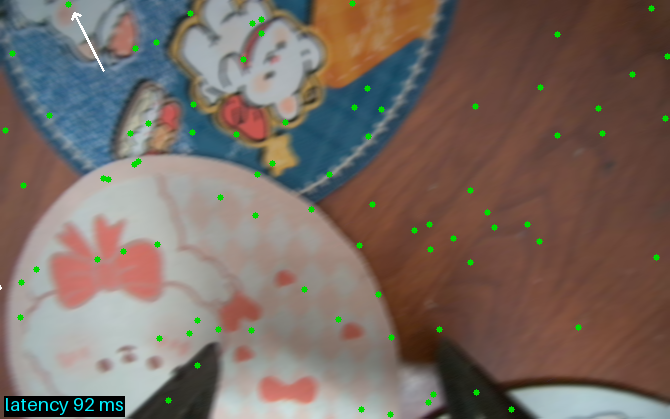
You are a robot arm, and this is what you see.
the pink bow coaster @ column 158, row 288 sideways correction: left by 2.9 in
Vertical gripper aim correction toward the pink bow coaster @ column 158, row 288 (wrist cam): up
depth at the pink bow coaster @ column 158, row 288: 4.0 in
